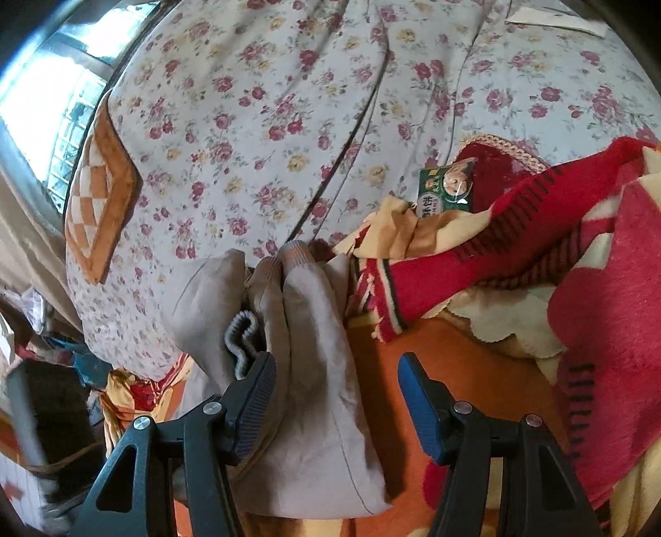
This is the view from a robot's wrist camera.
- Give me the range from the camera to the surface at (423, 184). Answer in inches.
- Depth: 9.7 inches.
- Tell me which of the orange blanket at pixel (475, 380) and the green snack packet at pixel (444, 190) sits nearer to the lens.
- The orange blanket.
- How far from the camera would you say the bed at pixel (289, 103) is, in inches?
- 10.3 inches, roughly.
- What depth does the camera see the surface at (512, 117) at, in inches?
- Roughly 5.4 inches.
- Estimate depth: the surface at (201, 135). Answer in inches.
- Looks like 11.6 inches.
- What is the depth value of the surface at (181, 432), in inches?
- That's 2.5 inches.
